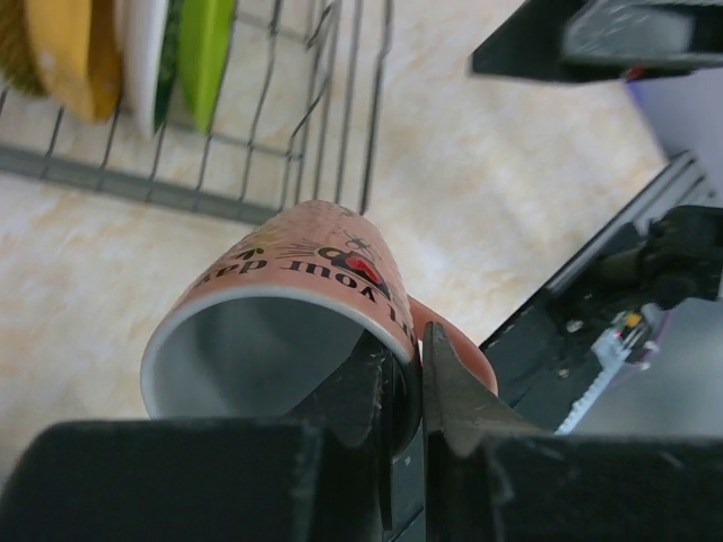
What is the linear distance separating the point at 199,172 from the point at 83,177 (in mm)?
76

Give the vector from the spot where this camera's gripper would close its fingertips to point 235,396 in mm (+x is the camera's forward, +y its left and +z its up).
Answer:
(5, 53, -19)

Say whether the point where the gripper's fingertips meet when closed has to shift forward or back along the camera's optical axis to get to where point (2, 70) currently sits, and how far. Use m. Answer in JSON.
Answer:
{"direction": "forward", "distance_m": 0.112}

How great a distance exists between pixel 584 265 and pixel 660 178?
0.739 feet

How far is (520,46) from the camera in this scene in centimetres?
28.1

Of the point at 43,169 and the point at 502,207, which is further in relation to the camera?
the point at 502,207

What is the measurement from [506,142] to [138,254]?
38.4cm

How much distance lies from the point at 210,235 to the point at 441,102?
0.899 ft

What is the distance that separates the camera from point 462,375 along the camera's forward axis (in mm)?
97

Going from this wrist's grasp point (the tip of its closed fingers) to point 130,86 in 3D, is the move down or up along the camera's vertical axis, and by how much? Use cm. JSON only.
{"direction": "up", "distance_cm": 11.4}

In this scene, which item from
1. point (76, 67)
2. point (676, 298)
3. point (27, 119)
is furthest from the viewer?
point (676, 298)

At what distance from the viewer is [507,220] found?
50.7 cm

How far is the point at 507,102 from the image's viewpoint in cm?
54.4

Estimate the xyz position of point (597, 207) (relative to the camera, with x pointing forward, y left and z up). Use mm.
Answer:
(572, -289, 78)

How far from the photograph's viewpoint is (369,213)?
440 millimetres

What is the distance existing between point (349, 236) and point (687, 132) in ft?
2.458

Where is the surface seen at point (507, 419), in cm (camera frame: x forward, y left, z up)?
(7.6, -2.3, -2.4)

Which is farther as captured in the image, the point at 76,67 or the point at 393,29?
the point at 393,29

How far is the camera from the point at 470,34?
53.9cm

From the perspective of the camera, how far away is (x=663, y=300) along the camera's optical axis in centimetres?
44.6

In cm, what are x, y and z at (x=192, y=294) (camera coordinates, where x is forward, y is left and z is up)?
(11.4, 3.8, -0.5)

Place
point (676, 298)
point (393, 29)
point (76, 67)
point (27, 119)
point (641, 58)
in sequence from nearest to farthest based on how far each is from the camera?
point (641, 58) < point (76, 67) < point (27, 119) < point (676, 298) < point (393, 29)

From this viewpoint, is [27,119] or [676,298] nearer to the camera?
[27,119]

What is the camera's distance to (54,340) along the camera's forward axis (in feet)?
1.074

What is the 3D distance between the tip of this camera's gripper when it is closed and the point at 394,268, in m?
0.022

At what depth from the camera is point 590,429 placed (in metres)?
0.495

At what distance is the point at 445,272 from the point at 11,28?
0.347 meters
